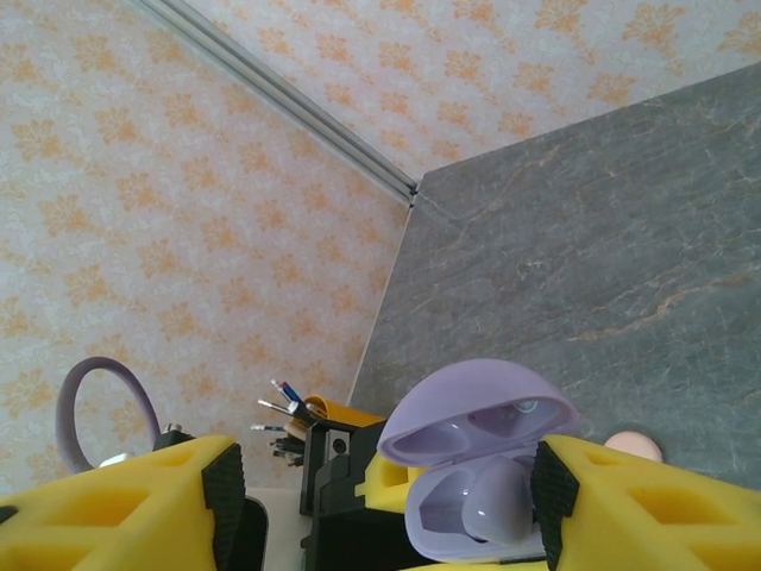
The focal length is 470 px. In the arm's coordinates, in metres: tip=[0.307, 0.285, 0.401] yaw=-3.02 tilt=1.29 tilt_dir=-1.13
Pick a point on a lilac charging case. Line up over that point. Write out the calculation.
Lilac charging case: at (471, 425)
Going straight down, the gripper lands at: (473, 484)
Gap right in the image ≈ 0.004 m
Gap up in the image ≈ 0.012 m
Image right, in the arm's axes = (cos(yaw), sin(yaw)) = (cos(-3.02), sin(-3.02)) = (-0.993, -0.121)
Image up, in the arm's axes = (-sin(yaw), cos(yaw)) = (0.121, -0.993)
Move = gap right · image right + gap up · image up = 0.004 · (-0.993, -0.121) + 0.012 · (0.121, -0.993) = (-0.003, -0.012) m
Target = tip + move = (0.307, 0.285) + (-0.003, -0.012) = (0.304, 0.273) m
Length of the move = √((-0.003)² + (-0.012)²) = 0.012 m
Already lined up (within 0.02 m)? 0.012 < 0.02, so yes
